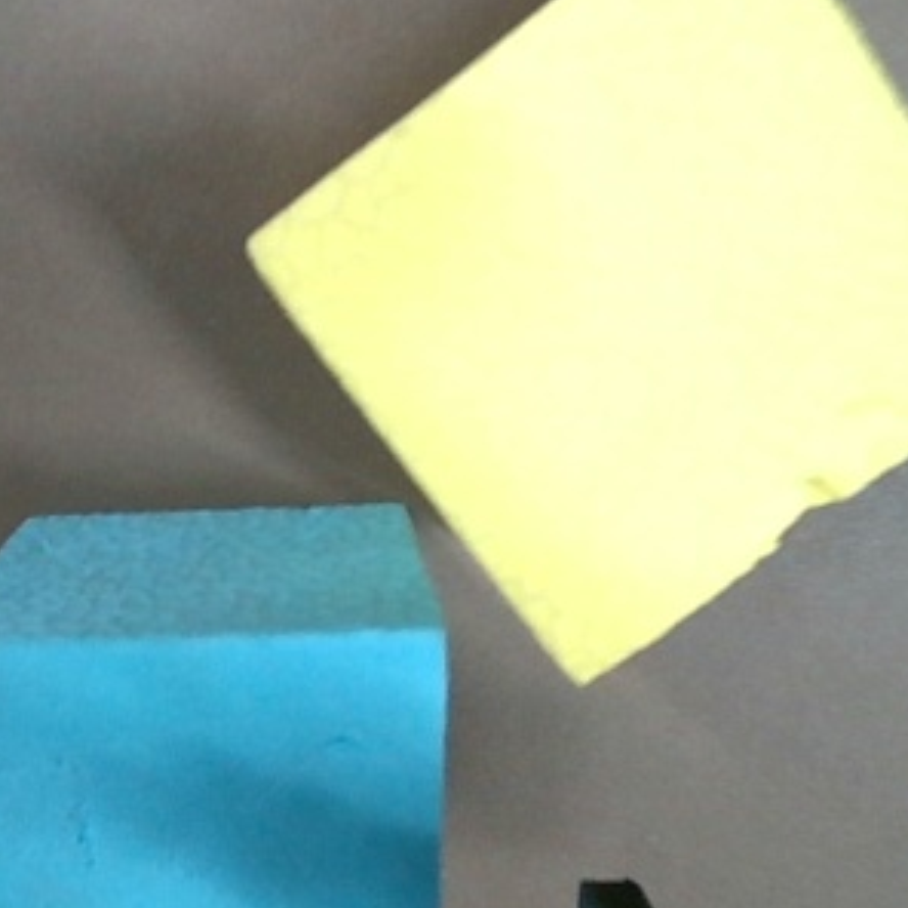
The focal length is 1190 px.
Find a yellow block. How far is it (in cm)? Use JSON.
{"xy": [661, 280], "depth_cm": 11.5}
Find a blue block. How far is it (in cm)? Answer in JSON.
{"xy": [185, 710], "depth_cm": 12.9}
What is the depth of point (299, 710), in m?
0.129
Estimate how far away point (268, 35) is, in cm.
16.9
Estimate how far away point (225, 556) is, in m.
0.159
